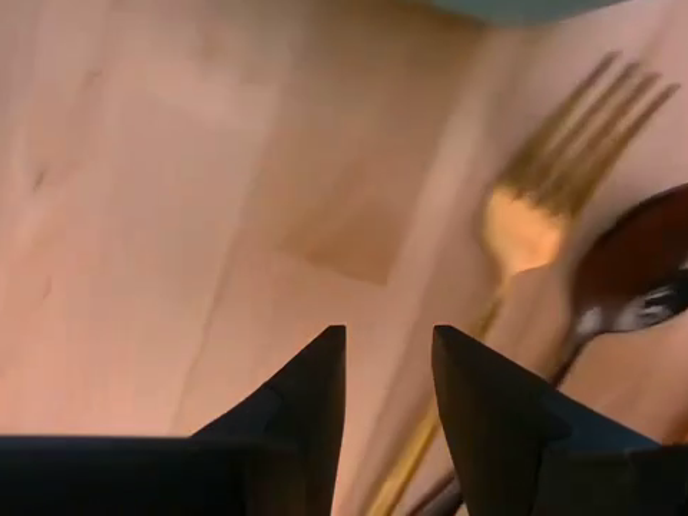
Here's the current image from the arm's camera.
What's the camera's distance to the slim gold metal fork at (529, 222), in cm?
13.8 centimeters.
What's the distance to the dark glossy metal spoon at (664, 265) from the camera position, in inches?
Estimated at 5.3 inches.
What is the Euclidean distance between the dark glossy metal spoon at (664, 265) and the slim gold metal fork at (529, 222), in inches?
Roughly 1.6 inches in a straight line.
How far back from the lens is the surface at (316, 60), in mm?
It's 128 millimeters away.
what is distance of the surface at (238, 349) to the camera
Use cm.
Depth: 14.3 centimeters.
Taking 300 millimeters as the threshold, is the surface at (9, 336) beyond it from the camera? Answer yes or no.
No
